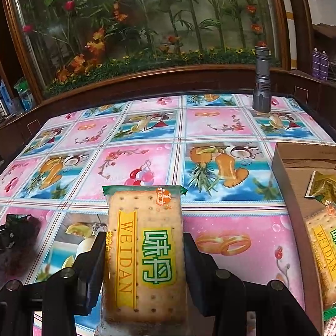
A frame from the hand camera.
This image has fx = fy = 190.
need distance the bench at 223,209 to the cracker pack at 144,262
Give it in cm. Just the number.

12.7

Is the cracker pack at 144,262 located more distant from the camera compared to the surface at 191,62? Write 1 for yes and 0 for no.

0

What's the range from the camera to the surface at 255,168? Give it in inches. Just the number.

9.7

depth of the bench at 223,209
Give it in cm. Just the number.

19.7

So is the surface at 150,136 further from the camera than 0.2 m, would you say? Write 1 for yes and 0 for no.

1

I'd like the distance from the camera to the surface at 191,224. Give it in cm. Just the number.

18.8

